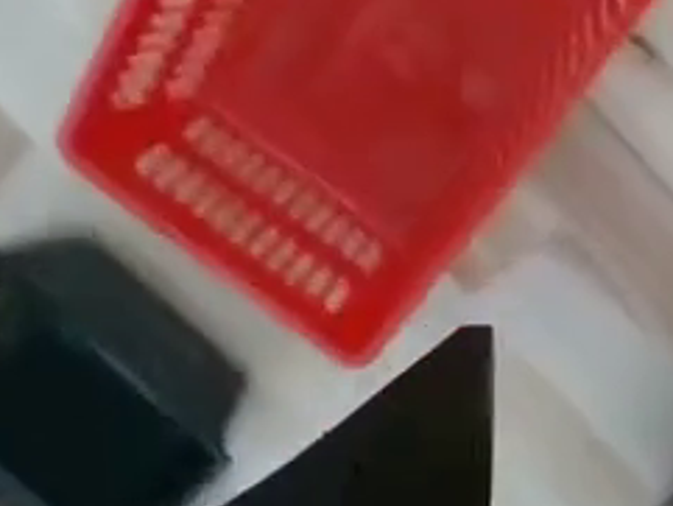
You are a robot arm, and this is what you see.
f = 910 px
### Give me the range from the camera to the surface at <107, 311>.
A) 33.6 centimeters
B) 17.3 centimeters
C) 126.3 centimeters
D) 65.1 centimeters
A

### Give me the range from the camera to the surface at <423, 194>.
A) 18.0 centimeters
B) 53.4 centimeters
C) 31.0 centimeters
C

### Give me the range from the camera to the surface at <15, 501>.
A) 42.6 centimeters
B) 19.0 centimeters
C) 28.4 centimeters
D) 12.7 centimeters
A

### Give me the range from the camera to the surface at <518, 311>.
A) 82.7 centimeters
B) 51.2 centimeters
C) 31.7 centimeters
C

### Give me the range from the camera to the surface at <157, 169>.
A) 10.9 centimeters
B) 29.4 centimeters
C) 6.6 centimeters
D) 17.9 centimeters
B

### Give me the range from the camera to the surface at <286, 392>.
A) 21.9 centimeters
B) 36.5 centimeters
B

